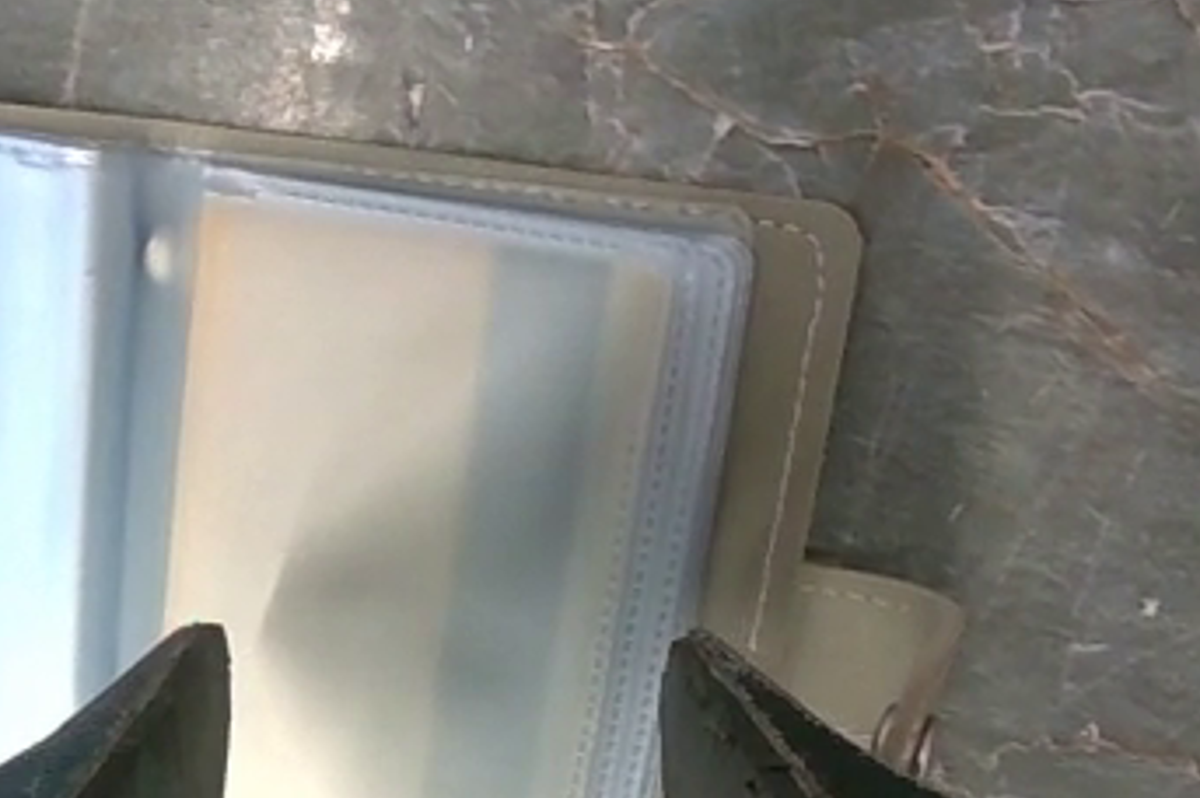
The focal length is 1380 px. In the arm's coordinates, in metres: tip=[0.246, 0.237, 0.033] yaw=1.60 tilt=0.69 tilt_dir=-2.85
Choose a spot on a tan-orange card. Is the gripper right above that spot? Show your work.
Tan-orange card: pixel (365, 446)
Going straight down, the gripper lands at: (461, 630)
Offset right in the image: about -0.011 m
Offset up in the image: about 0.022 m
Image right, in the arm's axes = (cos(yaw), sin(yaw)) = (cos(1.60), sin(1.60)) = (-0.029, 1.000)
Image up, in the arm's axes = (-sin(yaw), cos(yaw)) = (-1.000, -0.029)
Move = offset right * image right + offset up * image up = -0.011 * (-0.029, 1.000) + 0.022 * (-1.000, -0.029) = (-0.022, -0.012) m
New position = tip + move = (0.246, 0.237) + (-0.022, -0.012) = (0.224, 0.225) m
Distance to move = sqrt((-0.022)^2 + (-0.012)^2) = 0.025 m
Lined up (within 0.02 m)? 0.025 >= 0.02, so no
